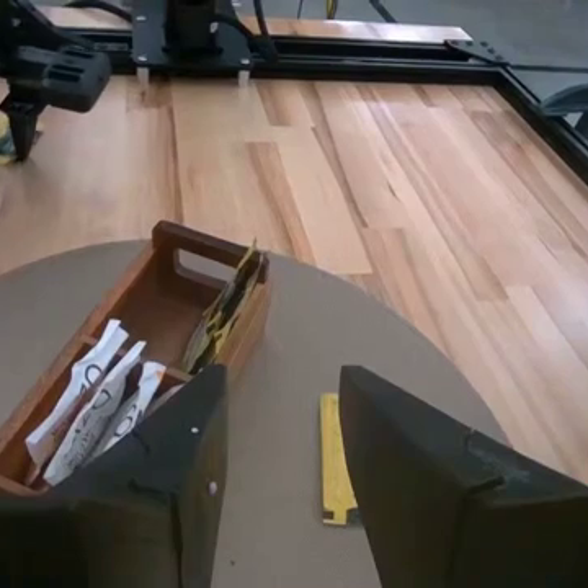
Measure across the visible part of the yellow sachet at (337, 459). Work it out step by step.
Actual size ≈ 7.5 cm
Endpoints: (335, 392), (339, 524)
Size in pixels = sqrt((339 - 335)^2 + (524 - 392)^2) = 132 px
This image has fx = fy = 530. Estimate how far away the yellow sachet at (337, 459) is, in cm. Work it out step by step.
Distance from the camera = focal length * actual size / size in pixels = 530 * 7.5 / 132 = 30.1 cm
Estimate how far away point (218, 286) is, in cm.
32.1
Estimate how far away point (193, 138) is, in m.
0.49
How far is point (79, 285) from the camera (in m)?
0.35
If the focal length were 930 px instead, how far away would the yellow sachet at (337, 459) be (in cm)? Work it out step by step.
Distance from the camera = focal length * actual size / size in pixels = 930 * 7.5 / 132 = 52.8 cm
